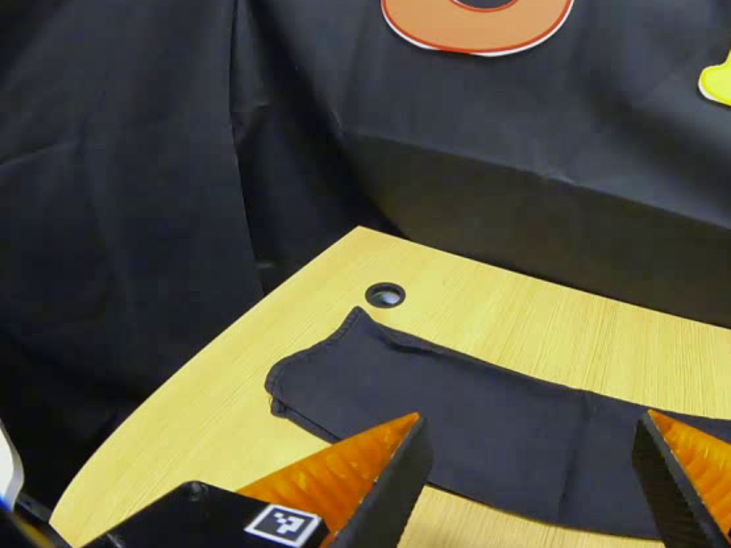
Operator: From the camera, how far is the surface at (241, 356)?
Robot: ~47.6 cm
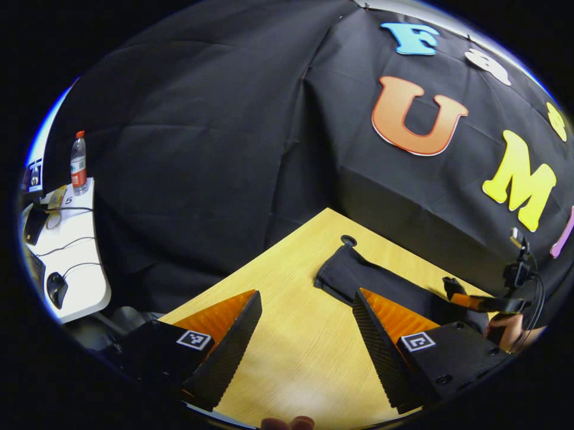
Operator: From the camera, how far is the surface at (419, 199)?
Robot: ~50.1 cm
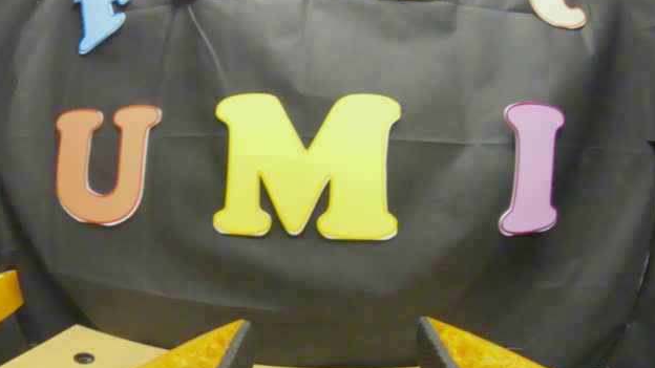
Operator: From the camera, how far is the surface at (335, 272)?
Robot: ~59.9 cm
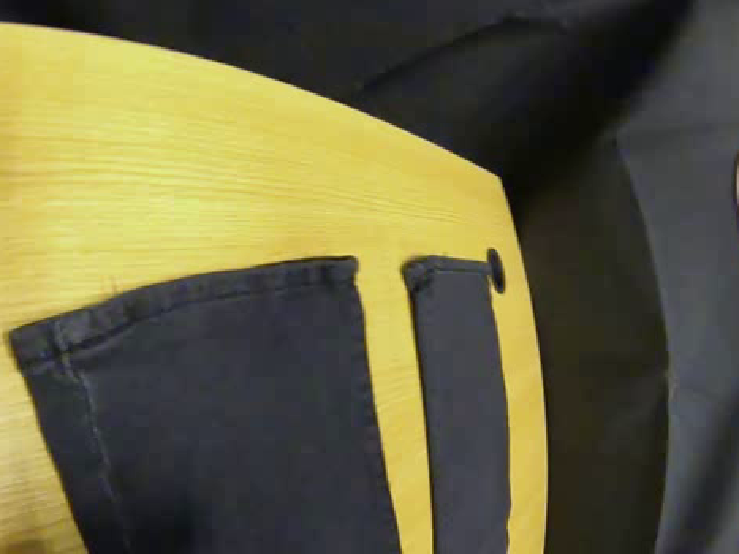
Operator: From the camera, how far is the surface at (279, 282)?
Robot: ~23.4 cm
